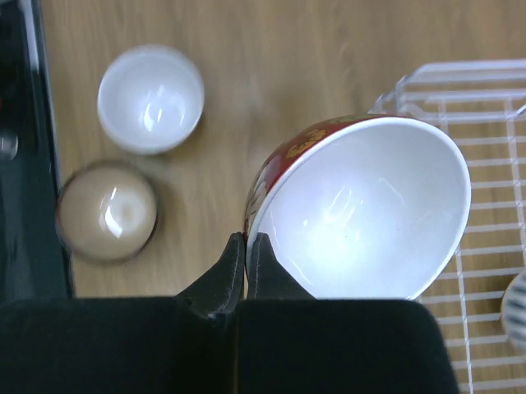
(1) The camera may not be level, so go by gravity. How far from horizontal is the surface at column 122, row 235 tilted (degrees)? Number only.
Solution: 8
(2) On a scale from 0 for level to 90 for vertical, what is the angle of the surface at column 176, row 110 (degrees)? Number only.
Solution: 26
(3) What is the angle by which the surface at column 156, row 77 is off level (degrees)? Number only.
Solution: 63
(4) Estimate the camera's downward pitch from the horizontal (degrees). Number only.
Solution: 85
